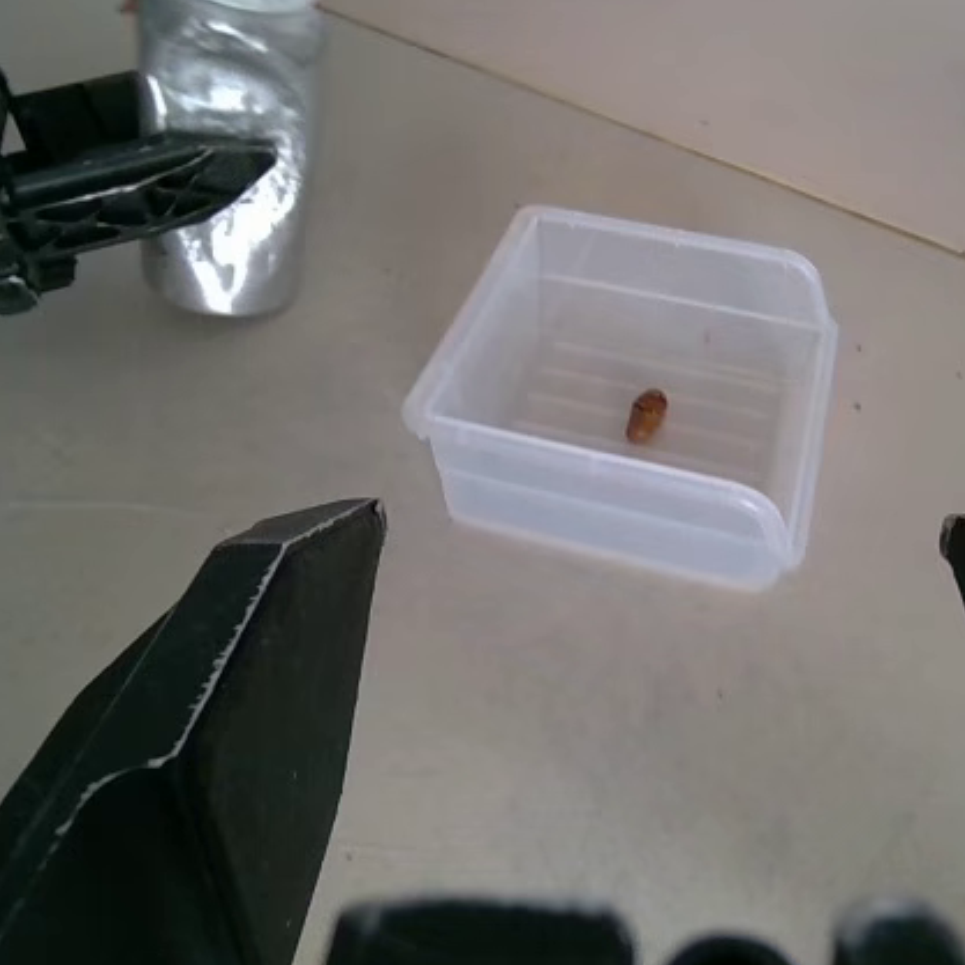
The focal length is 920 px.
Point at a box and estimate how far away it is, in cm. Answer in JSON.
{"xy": [588, 313], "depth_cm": 32.1}
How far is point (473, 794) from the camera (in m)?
0.211
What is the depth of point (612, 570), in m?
0.255
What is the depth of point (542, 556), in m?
0.256
